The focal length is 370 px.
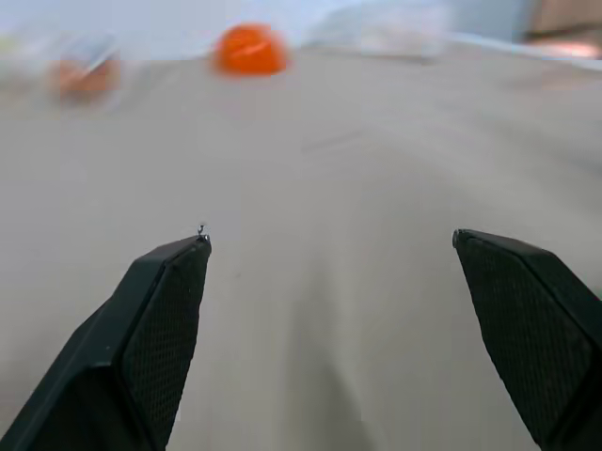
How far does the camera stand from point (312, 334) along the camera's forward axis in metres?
0.181

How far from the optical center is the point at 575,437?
61mm

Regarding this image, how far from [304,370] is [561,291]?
0.396 ft

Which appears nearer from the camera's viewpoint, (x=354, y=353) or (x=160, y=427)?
(x=160, y=427)

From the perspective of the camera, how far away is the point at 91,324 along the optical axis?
6.2cm

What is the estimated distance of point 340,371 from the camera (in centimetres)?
16.4

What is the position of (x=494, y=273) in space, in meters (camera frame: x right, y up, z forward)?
(0.044, -0.011, 0.084)

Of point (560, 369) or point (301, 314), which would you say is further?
point (301, 314)

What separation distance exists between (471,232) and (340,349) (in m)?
0.098

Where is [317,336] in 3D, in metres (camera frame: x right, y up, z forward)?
(0.008, -0.053, 0.180)

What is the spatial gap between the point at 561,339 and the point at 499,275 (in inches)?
0.81

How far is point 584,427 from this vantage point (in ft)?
0.195

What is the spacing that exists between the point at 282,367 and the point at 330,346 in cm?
2.5

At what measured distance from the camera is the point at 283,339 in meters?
0.178

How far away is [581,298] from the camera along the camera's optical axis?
6.4 centimetres

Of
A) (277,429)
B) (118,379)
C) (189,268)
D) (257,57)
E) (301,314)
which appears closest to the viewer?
(118,379)

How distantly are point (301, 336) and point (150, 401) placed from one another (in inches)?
4.77

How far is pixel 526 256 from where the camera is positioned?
0.244ft

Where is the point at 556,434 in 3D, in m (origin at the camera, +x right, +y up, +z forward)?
(0.045, -0.036, 0.064)

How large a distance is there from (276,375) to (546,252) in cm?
12.0

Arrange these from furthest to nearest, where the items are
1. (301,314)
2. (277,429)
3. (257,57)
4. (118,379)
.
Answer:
(257,57)
(301,314)
(277,429)
(118,379)

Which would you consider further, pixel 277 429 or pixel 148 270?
pixel 277 429

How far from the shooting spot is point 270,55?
0.549 metres
